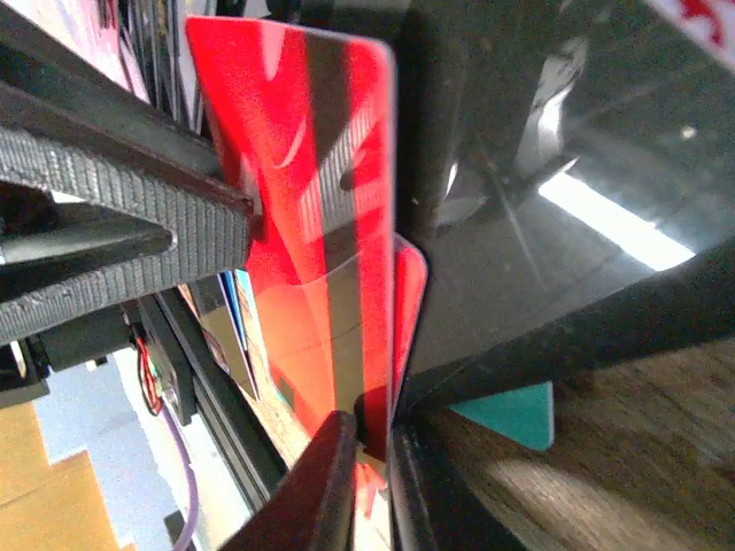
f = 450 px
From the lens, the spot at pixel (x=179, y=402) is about 28 cm away.
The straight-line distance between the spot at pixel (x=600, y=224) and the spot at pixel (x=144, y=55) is 13 cm.
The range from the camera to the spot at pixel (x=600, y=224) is 5 cm.
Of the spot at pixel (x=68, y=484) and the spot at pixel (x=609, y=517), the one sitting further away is the spot at pixel (x=68, y=484).
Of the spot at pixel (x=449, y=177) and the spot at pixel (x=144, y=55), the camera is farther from the spot at pixel (x=144, y=55).
